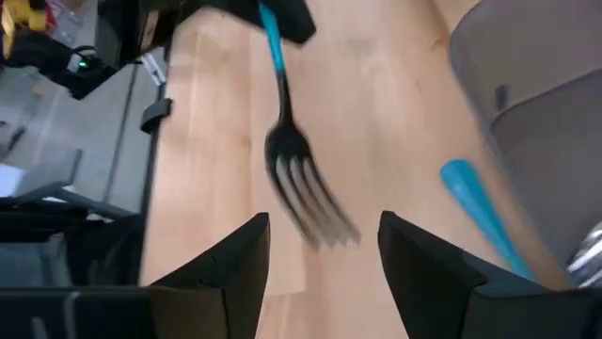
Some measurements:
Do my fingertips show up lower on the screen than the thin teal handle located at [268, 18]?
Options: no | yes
yes
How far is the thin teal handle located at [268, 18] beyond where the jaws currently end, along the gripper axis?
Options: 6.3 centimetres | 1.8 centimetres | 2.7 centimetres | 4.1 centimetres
6.3 centimetres
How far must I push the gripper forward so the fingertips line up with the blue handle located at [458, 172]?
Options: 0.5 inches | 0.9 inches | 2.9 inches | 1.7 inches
2.9 inches
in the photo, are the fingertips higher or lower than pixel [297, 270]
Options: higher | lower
higher
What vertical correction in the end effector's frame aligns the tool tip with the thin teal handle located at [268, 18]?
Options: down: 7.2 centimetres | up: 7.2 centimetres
up: 7.2 centimetres
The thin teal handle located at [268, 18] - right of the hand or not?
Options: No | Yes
No
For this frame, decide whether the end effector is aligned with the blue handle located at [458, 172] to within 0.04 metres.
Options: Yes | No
No
